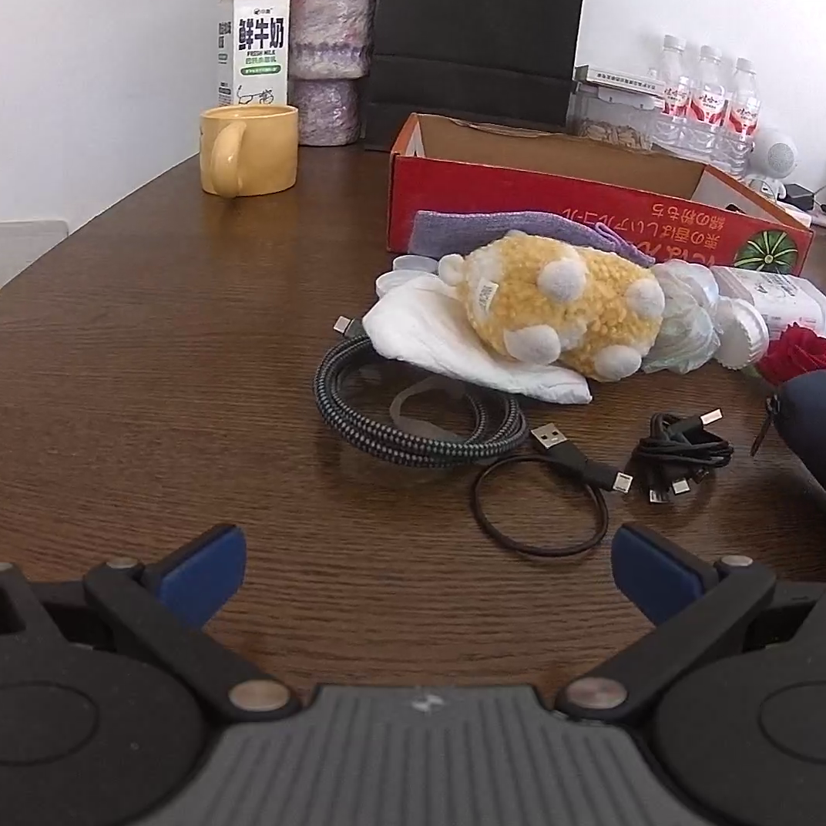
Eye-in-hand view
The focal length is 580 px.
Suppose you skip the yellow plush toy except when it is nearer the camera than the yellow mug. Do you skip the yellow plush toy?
No

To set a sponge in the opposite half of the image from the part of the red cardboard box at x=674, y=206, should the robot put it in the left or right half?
Left

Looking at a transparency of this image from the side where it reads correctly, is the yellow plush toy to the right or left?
Right

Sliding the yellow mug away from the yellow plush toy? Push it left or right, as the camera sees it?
Left

